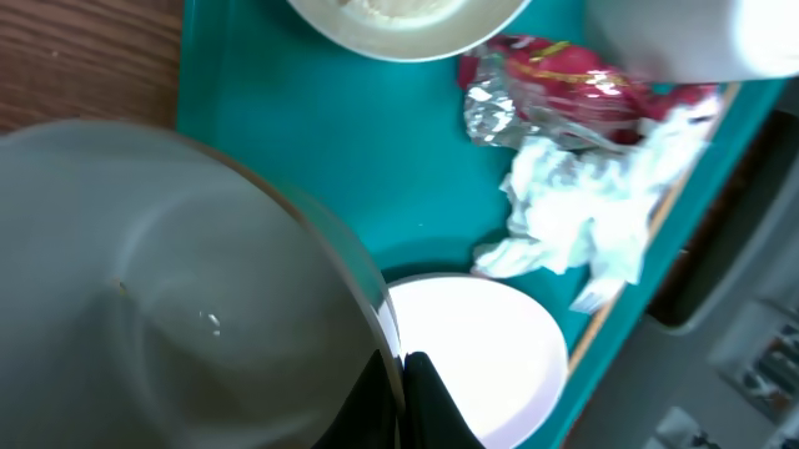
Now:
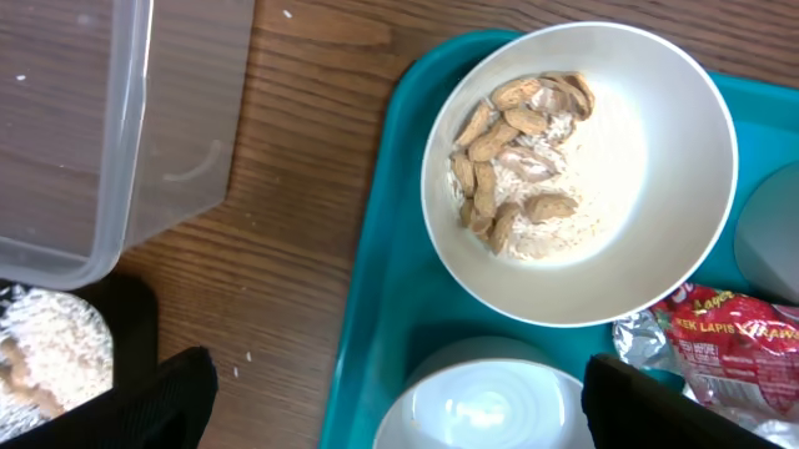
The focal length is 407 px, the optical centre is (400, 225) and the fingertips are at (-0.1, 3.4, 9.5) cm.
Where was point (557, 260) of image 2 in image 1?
[415, 21]
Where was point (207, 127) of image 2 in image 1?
out of view
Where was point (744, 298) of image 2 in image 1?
[576, 48]
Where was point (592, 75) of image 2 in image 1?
out of view
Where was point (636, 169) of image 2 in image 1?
out of view
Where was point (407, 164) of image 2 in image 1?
out of view
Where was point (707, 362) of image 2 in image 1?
[535, 98]
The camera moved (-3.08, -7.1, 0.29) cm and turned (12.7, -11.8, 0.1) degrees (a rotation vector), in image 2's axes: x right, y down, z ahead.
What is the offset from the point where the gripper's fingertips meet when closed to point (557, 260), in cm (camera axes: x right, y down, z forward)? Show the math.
Match in image 1: (415, 21)
Lens distortion: small
Without the rotation = (415, 21) rotated by (-12.7, 11.8, -0.1) degrees = (496, 120)
Disparity in y = 120 - 260 = -140 px
Pixels from centre = 120 - 225 = -105 px
Depth = (focal length × move down - pixels from centre × move ahead) / disparity = (407 × (-7.1) - (-105) × 0.29) / (-140) = (-2889.7 - (-30.45)) / (-140) = -2859.25 / (-140) = 20.4 cm
Right of the camera = (x - centre x) × depth / focal length = (557 - 400) × 20.4 / 407 = 7.9 cm
Down from the camera = (y - centre y) × depth / focal length = (260 - 225) × 20.4 / 407 = 1.8 cm
Offset = (right, down, depth) - fingertips = (7.9, 1.8, 20.4) - (-0.1, 3.4, 9.5) = (8.0, -1.6, 10.9) cm
Would the fingertips close on that exact spot? no
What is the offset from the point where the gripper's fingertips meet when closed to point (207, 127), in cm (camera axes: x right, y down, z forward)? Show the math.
Match in image 1: out of view, so can't triangulate
Depth ≈ 17.7 cm
Right of the camera = (x - centre x) × depth / focal length = (207 - 400) × 17.7 / 407 = -8.4 cm
Down from the camera = (y - centre y) × depth / focal length = (127 - 225) × 17.7 / 407 = -4.3 cm
Offset = (right, down, depth) - fingertips = (-8.4, -4.3, 17.7) - (-0.1, 3.4, 9.5) = (-8.3, -7.7, 8.2) cm
Would the fingertips close on that exact spot? no
